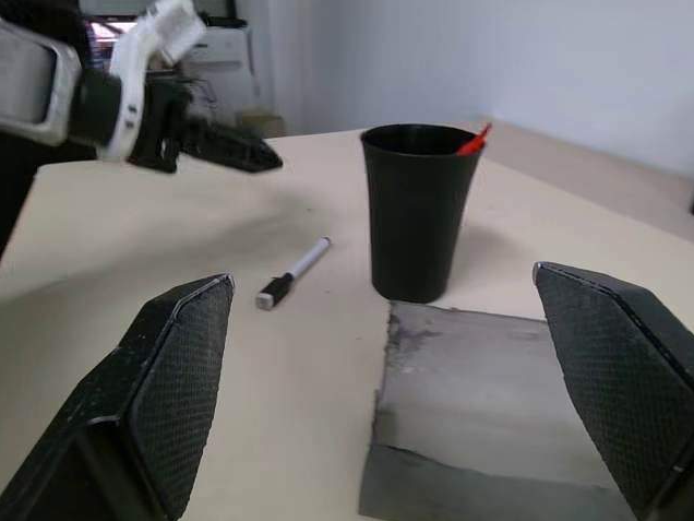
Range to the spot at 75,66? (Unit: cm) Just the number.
25.5
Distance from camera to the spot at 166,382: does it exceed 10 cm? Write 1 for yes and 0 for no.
0
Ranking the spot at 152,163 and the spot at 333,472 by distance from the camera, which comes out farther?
spot at 152,163
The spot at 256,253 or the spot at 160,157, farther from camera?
spot at 256,253
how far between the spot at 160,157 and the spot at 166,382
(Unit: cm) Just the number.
28.6
